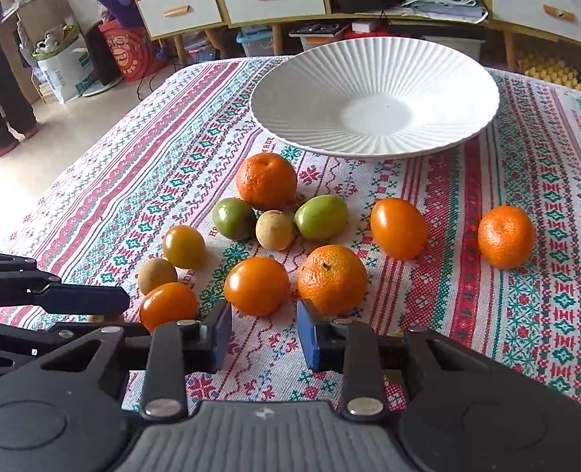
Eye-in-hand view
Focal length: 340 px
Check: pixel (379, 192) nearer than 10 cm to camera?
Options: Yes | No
No
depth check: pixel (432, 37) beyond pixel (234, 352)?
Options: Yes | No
Yes
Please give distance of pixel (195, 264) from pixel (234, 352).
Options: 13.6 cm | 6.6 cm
6.6 cm
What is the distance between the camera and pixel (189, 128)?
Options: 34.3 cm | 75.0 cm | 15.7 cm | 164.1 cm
34.3 cm
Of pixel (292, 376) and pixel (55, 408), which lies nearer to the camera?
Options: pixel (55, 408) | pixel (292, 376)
pixel (55, 408)
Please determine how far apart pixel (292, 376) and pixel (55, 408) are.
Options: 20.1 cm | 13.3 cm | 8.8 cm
13.3 cm
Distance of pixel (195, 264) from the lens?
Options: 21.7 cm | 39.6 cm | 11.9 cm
21.7 cm
